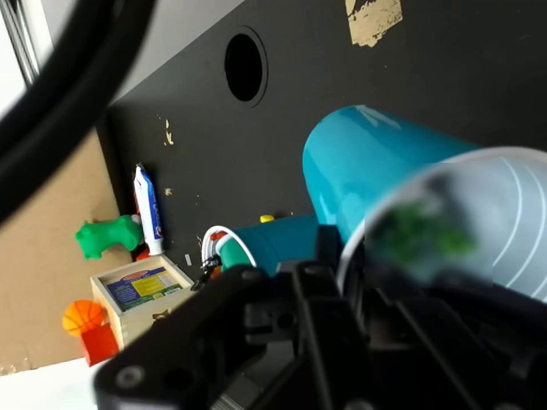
What's nearer the camera in this picture, the spot at pixel x=168, y=326 or the blue-and-white tube seen at x=149, y=207? It's the spot at pixel x=168, y=326.
Let me know the depth of the spot at pixel x=70, y=207. Measure in centimetres. Close to 81.6cm.
What's the depth of the spot at pixel x=164, y=339 in this frame? Measure in centimetres. Depth: 9.5cm.
So how far away from us is the spot at pixel x=66, y=90 in this picture? Measure in centimetres. I'd say 9.2cm.
Find the depth of the spot at pixel x=28, y=332. Measure in centimetres. Maybe 80.2cm.
From this vantage point, how far off is the spot at pixel x=52, y=267? Measure in centimetres. It's 81.3cm away.
